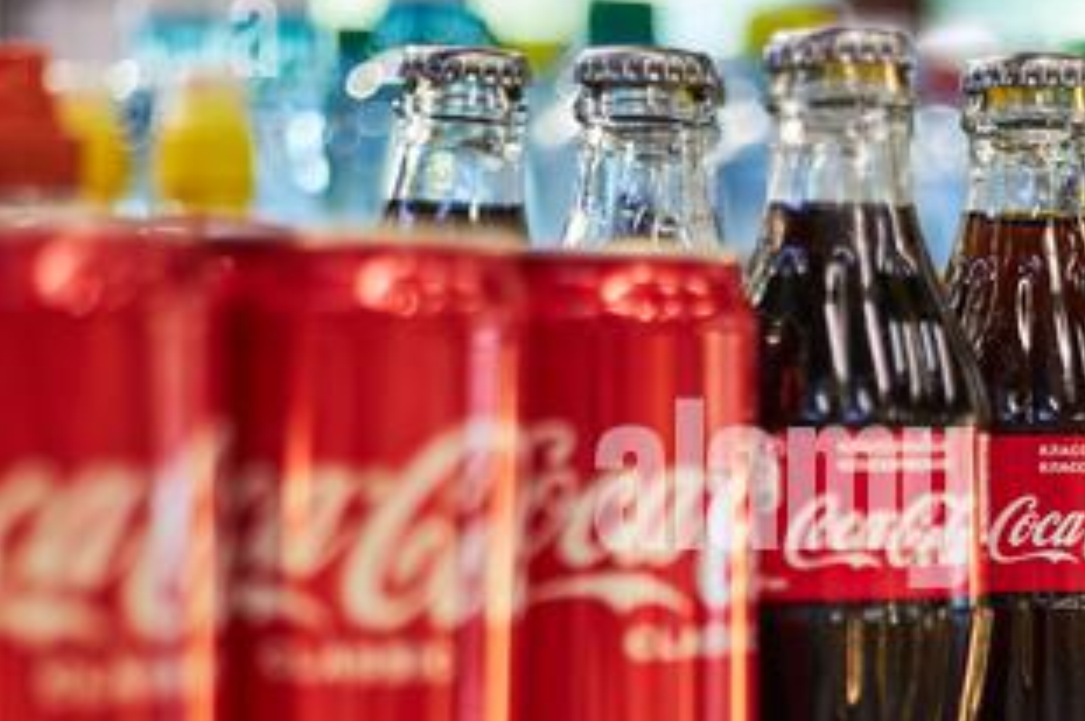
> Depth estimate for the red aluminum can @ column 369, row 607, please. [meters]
It's 0.680 m away.
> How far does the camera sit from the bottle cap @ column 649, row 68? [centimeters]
78.8 cm.
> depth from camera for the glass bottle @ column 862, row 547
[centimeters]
That's 76.6 cm.
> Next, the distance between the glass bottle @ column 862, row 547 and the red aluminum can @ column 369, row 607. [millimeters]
I get 122 mm.
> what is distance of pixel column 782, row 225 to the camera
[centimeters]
Maybe 81.1 cm.
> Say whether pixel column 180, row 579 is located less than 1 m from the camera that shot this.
Yep.
